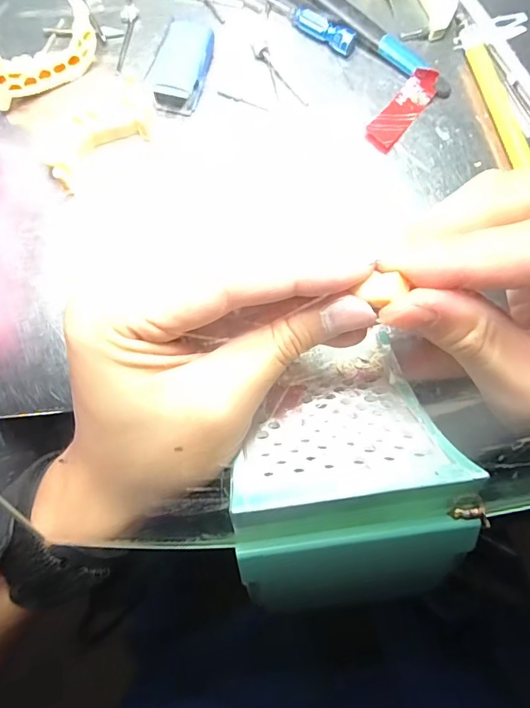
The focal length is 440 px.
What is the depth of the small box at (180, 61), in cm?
23.0
